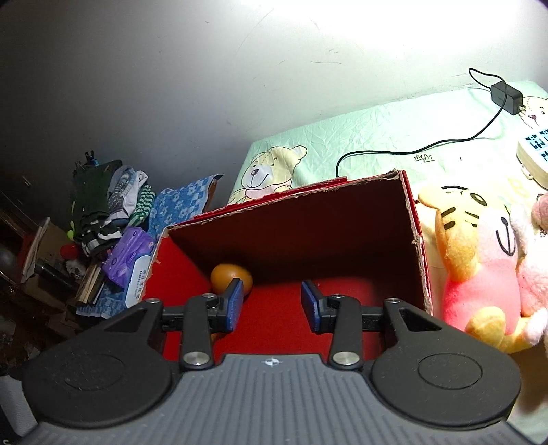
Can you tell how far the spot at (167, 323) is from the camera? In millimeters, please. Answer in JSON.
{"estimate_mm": 84}
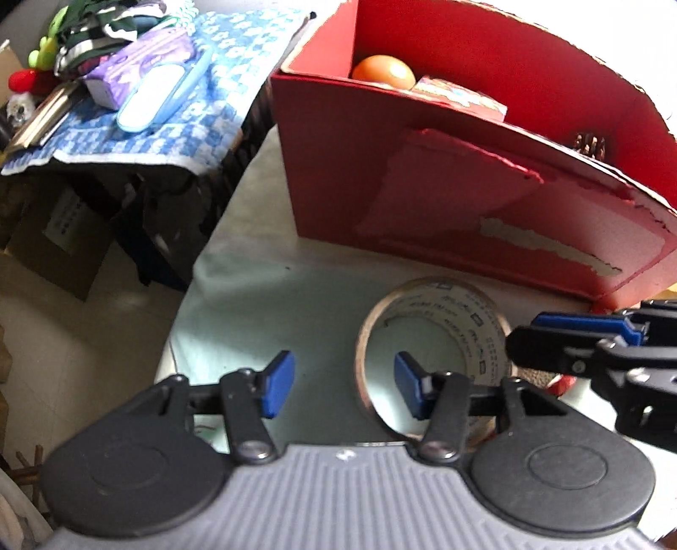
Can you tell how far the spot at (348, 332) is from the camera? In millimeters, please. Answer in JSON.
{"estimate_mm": 191}
